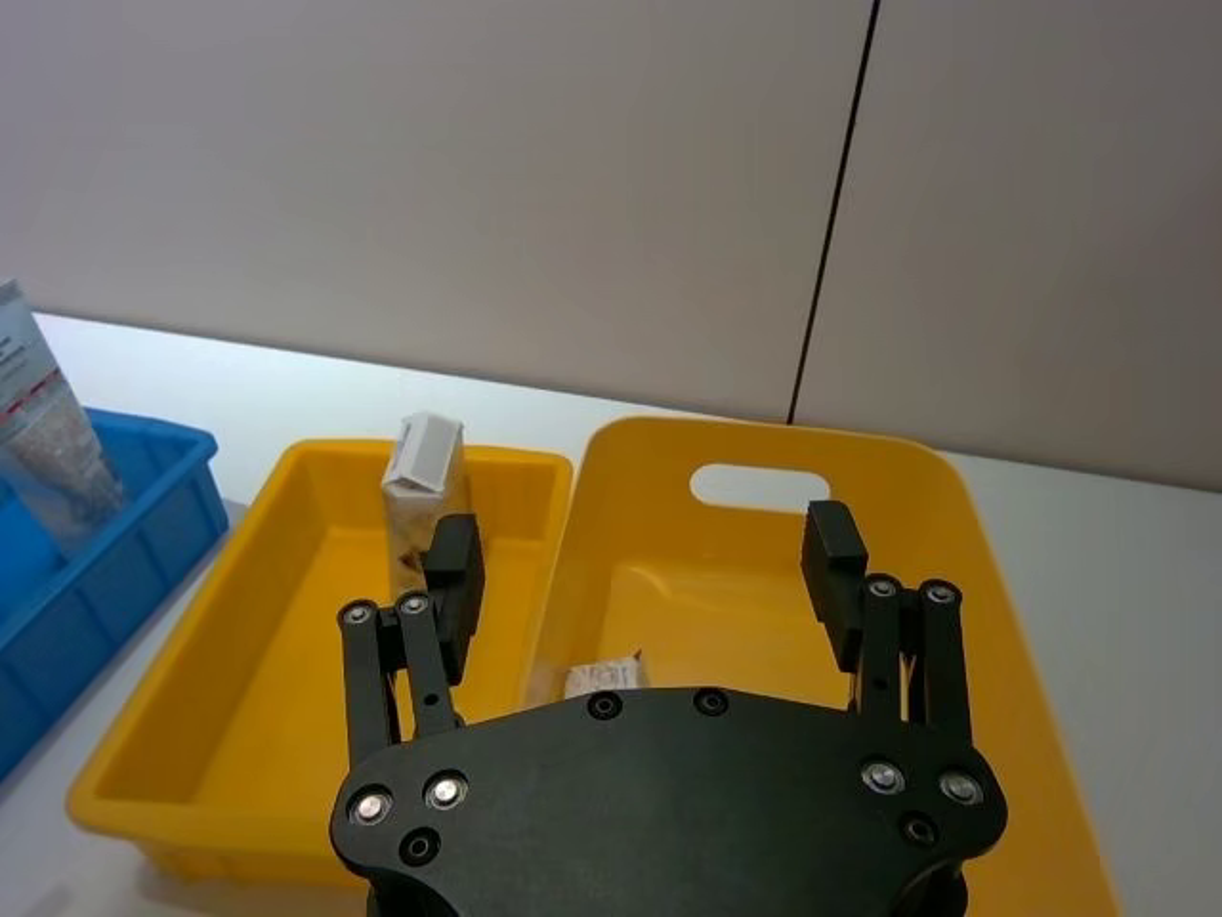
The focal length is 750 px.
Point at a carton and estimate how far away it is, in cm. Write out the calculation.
Location: (608, 675)
Endpoints: (566, 680), (641, 669)
Size in the image = √((641 - 566)² + (680 - 669)²) = 76 px
Actual size ≈ 3.6 cm
Distance from the camera = focal length · actual size / size in the image = 750 · 3.6 / 76 = 35.5 cm
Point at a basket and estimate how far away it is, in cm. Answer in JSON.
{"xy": [898, 514], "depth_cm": 44.2}
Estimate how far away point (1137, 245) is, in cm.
48.8
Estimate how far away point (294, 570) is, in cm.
46.5
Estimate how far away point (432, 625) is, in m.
0.152
